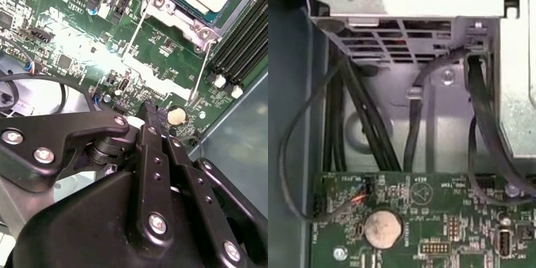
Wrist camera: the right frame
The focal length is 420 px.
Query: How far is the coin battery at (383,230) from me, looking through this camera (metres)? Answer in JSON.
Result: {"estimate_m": 0.231}
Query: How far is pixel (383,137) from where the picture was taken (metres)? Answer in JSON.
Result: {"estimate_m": 0.249}
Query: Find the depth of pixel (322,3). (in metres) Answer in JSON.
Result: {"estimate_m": 0.167}
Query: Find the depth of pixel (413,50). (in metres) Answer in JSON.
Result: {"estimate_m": 0.214}
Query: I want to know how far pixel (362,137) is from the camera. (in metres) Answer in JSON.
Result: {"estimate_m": 0.256}
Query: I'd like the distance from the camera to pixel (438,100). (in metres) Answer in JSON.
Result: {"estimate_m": 0.251}
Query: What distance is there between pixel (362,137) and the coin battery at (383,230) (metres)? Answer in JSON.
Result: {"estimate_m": 0.057}
